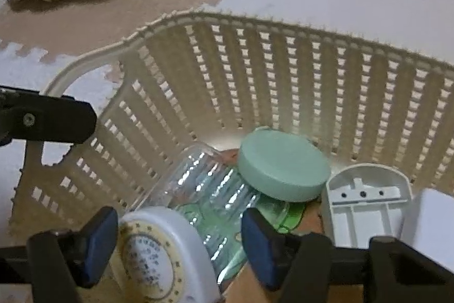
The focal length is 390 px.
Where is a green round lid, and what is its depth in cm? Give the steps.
Pixel: (282, 165)
Edges: (237, 155), (329, 178)
Apparent size = √((329 − 237)² + (178 − 155)²) = 95 px
True size ≈ 4.8 cm
Depth = focal length × true size ÷ apparent size = 390 × 4.8 ÷ 95 = 19.7 cm
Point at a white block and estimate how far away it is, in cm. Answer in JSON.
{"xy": [441, 227], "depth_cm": 13.1}
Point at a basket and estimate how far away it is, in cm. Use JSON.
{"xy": [328, 78], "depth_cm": 16.7}
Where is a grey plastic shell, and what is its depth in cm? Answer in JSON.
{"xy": [364, 206], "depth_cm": 17.3}
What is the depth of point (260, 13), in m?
0.307
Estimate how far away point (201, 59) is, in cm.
20.1
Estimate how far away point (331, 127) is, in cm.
19.2
